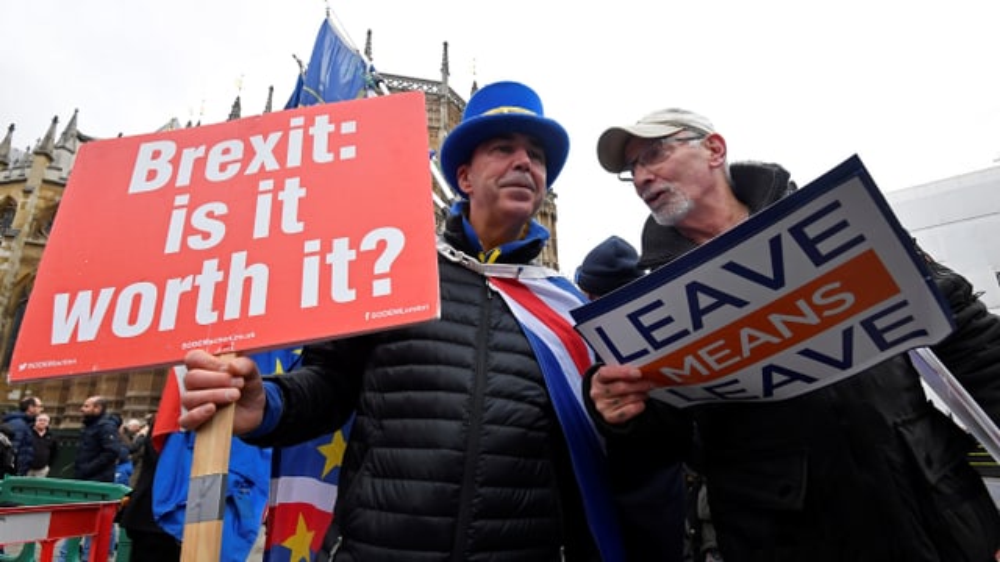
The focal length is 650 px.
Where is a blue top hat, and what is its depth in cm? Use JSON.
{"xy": [499, 122], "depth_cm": 152.9}
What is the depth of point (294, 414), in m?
1.240
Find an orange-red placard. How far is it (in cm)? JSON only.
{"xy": [238, 241], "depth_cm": 112.0}
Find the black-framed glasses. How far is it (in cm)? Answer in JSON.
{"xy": [655, 153], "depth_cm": 144.6}
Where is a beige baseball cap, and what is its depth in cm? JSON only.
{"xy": [647, 131], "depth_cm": 142.6}
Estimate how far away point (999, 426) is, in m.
1.127
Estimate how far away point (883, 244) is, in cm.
90.4
